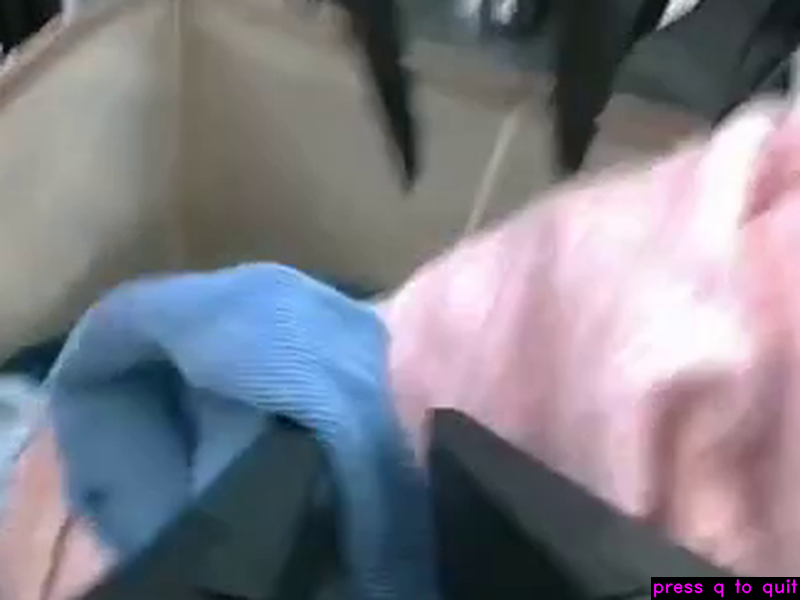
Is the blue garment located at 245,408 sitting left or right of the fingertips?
Left.
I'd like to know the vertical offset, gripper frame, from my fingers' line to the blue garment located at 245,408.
7 mm up.
